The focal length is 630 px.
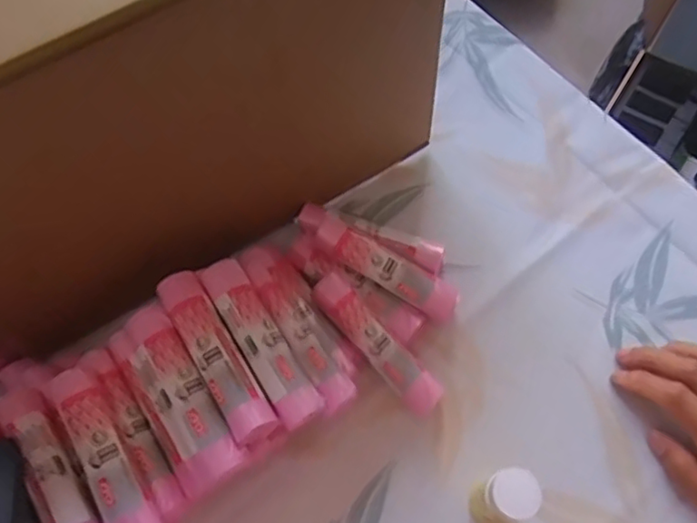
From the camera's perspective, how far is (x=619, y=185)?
0.54 m

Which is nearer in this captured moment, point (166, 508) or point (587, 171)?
point (166, 508)

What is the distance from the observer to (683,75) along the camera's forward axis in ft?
3.36

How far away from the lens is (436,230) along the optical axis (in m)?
0.53

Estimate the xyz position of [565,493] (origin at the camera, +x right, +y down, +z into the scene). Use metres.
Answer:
(0.156, 0.167, 0.455)

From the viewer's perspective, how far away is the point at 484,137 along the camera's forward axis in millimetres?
570

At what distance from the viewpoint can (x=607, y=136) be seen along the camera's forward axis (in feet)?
1.83

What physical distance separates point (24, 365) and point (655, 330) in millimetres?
487

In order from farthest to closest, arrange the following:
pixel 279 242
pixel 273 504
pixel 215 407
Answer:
pixel 279 242 → pixel 273 504 → pixel 215 407

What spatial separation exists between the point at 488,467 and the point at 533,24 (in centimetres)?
100.6

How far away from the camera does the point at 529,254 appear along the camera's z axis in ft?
1.72

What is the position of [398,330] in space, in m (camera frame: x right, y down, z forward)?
(0.039, 0.053, 0.485)

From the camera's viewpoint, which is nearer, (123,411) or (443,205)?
(123,411)

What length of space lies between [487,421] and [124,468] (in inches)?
10.21

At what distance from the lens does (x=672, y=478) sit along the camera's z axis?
44.6 centimetres

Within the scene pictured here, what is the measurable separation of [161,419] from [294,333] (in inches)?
4.03

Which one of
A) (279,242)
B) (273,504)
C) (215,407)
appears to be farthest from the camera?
(279,242)

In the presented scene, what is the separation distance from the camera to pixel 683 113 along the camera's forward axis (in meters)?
1.05

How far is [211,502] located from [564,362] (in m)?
0.28

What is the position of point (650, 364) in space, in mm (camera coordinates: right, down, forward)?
(220, 75, 461)

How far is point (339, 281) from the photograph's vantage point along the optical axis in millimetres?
478

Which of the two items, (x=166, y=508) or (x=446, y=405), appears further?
(x=446, y=405)

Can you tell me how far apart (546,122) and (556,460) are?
292 millimetres
